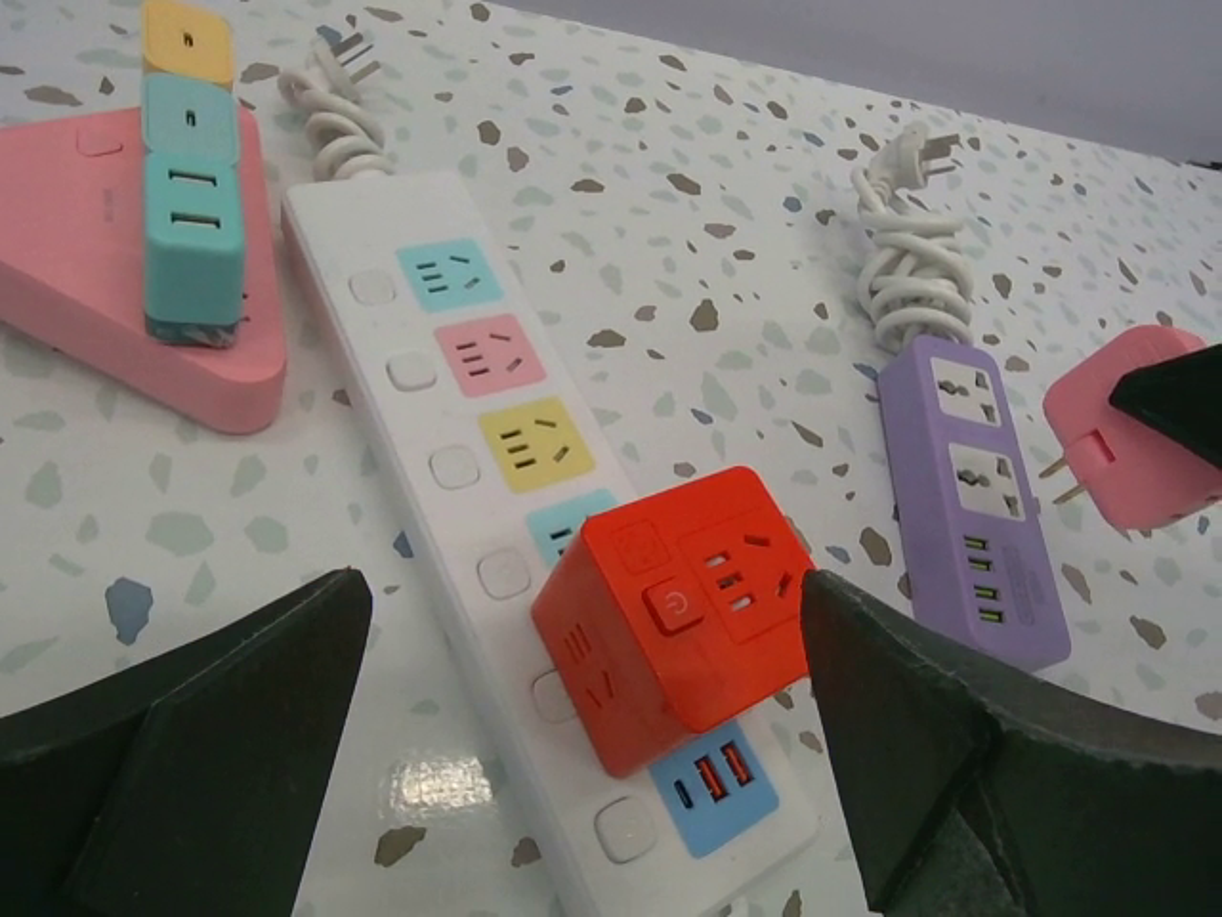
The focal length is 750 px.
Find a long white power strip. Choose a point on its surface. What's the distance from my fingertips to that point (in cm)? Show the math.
Where the fingertips would meet: pixel (581, 587), depth ≈ 14.8 cm
Long white power strip: pixel (493, 453), depth ≈ 26.0 cm
Ahead = object depth − fingertip depth = 26.0 − 14.8 = 11.2 cm
Right of the fingertips ≈ -3.7 cm
Down from the fingertips ≈ -2.8 cm
Total distance = √(ahead² + right² + down²) = √(11.2² + (-3.7)² + (-2.8)²) = 12.1 cm
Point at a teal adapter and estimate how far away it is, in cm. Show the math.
Position in the image: (193, 195)
Opposite edges: (194, 157), (194, 344)
Apparent size = 344 − 157 = 187 px
Real size ≈ 5.7 cm
Depth = focal length × real size / apparent size = 750 × 5.7 / 187 = 22.9 cm
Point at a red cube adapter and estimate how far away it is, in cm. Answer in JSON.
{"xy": [669, 606], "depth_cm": 18.1}
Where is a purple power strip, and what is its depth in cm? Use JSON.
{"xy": [982, 581], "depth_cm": 29.6}
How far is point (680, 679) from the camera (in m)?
0.17
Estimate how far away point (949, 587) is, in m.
0.30
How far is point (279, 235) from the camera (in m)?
0.32
